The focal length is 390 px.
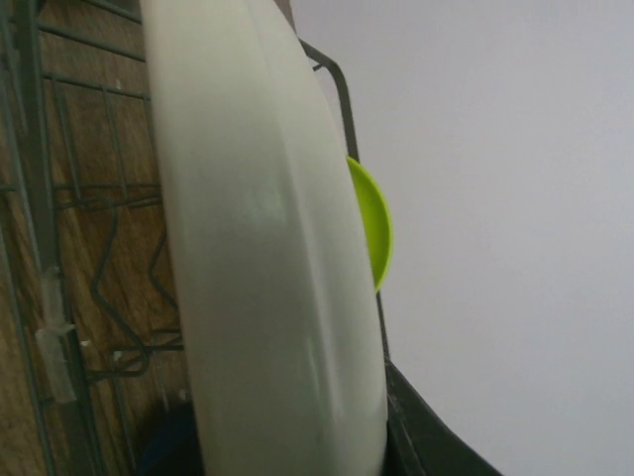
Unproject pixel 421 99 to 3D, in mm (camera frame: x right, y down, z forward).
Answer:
(129, -167, 466)

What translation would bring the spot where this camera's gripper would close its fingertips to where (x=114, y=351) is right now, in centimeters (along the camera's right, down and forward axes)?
(-12.9, 3.8, 14.8)

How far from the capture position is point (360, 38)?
1.581 feet

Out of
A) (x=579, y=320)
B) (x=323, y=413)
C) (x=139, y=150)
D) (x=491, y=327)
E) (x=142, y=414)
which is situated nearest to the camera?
(x=323, y=413)

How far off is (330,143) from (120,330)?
231 mm

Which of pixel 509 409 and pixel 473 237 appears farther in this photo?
pixel 509 409

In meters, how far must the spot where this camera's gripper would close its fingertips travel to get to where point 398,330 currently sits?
0.49

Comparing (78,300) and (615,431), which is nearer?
(78,300)

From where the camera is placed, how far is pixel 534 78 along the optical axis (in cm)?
40.8

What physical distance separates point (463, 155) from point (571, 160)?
0.363 ft

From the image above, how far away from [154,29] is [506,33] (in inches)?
18.01

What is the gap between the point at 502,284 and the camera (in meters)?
0.48

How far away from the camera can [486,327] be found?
499 millimetres

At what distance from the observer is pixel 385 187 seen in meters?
0.52

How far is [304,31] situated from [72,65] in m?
0.35

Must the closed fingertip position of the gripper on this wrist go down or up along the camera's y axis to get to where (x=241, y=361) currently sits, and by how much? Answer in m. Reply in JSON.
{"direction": "up", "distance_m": 0.018}

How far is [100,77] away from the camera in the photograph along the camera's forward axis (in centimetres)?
25.7

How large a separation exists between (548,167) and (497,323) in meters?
0.20

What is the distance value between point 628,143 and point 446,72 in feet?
0.65

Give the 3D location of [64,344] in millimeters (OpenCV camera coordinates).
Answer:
(-80, 34, 123)

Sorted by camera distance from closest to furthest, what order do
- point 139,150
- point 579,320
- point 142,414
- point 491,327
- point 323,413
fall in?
point 323,413
point 142,414
point 139,150
point 579,320
point 491,327

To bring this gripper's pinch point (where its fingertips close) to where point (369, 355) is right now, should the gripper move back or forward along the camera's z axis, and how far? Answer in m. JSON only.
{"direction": "back", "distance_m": 0.032}

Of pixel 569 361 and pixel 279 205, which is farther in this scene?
pixel 569 361

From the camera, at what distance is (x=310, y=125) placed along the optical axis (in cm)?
6.8

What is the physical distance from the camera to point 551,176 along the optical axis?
1.387 ft

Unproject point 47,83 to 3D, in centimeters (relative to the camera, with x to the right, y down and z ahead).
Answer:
(-15.9, -9.1, 22.6)

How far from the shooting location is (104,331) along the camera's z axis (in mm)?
239
